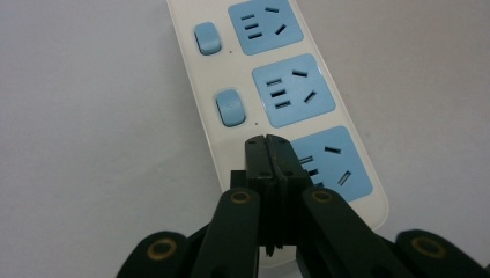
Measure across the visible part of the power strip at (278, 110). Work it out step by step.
Real size ≈ 7.0 cm
Edges: (208, 143), (334, 85)
Size in pixels = √((334 - 208)² + (143 - 85)²) = 139 px
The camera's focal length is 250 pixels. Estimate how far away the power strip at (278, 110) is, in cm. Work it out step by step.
Depth = focal length · real size / size in pixels = 250 · 7.0 / 139 = 12.6 cm
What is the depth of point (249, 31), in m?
0.14
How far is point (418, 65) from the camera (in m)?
0.17
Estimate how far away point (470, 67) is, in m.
0.17
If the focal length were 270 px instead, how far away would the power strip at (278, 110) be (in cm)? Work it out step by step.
Depth = focal length · real size / size in pixels = 270 · 7.0 / 139 = 13.6 cm
